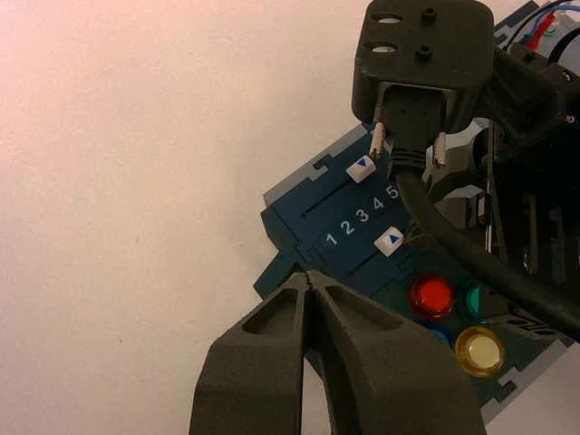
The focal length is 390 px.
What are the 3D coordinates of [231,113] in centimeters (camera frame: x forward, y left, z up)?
(41.9, 6.2, 11.1)

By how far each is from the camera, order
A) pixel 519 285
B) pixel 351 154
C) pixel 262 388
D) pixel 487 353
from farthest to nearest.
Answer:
pixel 351 154 > pixel 487 353 > pixel 519 285 > pixel 262 388

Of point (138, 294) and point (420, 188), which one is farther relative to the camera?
point (138, 294)

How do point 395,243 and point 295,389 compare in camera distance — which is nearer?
point 295,389

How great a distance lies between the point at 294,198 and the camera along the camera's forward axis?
299 millimetres

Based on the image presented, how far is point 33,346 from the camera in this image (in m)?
0.356

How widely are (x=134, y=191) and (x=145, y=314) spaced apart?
124 mm

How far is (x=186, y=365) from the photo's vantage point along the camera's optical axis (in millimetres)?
350

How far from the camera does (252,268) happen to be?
1.223 feet

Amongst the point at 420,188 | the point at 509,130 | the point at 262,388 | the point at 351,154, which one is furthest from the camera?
the point at 351,154

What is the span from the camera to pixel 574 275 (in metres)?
0.166

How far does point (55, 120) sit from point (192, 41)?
0.573 feet

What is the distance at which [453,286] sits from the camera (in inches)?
11.05

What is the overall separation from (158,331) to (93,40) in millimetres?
342

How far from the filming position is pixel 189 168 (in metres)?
0.402

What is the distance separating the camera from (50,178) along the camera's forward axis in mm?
402

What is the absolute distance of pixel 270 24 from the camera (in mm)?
450

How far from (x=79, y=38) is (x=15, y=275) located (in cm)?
27.8

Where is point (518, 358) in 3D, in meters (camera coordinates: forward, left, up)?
(0.267, -0.155, -0.096)

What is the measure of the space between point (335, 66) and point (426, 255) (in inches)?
9.70

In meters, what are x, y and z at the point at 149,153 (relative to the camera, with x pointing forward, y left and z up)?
(0.407, 0.147, 0.067)

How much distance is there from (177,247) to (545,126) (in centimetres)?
31.6

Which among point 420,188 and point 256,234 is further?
point 256,234
